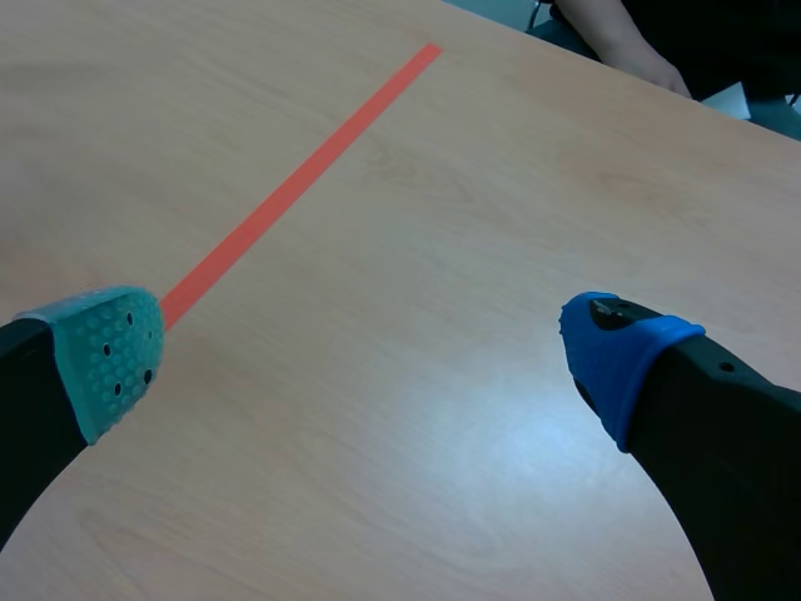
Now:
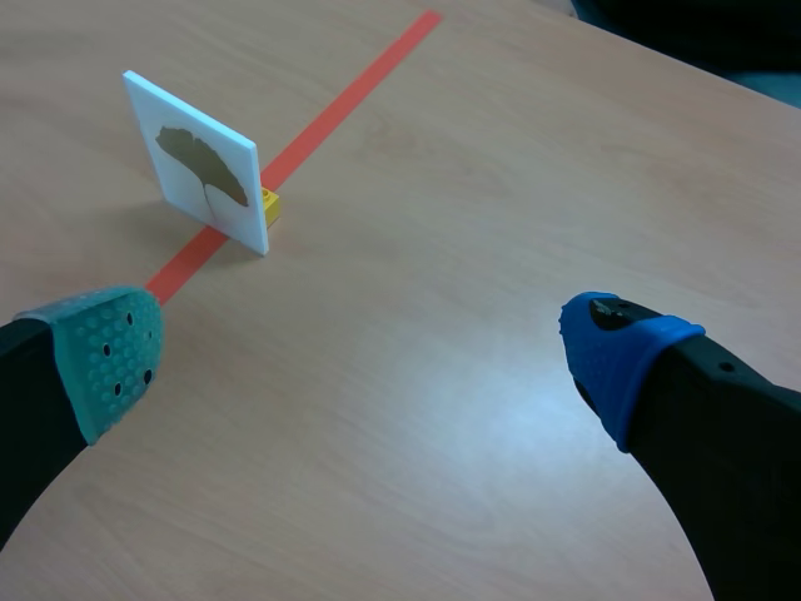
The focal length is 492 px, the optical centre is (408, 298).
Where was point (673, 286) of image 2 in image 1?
[671, 310]
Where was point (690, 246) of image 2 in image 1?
[686, 271]
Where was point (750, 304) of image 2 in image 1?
[746, 329]
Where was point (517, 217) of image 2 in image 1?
[516, 243]
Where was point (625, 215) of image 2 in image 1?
[621, 241]
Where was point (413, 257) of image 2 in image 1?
[414, 282]
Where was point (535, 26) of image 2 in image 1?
[531, 59]
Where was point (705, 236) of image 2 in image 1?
[700, 261]
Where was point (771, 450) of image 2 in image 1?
on the gripper
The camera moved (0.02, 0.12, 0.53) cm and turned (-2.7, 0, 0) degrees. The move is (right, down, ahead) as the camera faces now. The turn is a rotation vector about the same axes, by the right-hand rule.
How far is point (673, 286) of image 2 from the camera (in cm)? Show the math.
In image 1: (671, 310)
Lens distortion: small
With the camera's turn undone = (671, 310) rotated by (2.7, 0, 0) degrees = (671, 287)
Disparity in x = 671 - 673 = -2 px, too small to triangulate
Depth ≈ 37.5 cm
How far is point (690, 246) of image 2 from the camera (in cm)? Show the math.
In image 1: (686, 271)
Lens distortion: small
With the camera's turn undone = (686, 271) rotated by (2.7, 0, 0) degrees = (687, 248)
Disparity in x = 687 - 690 = -3 px, too small to triangulate
Depth ≈ 39.7 cm
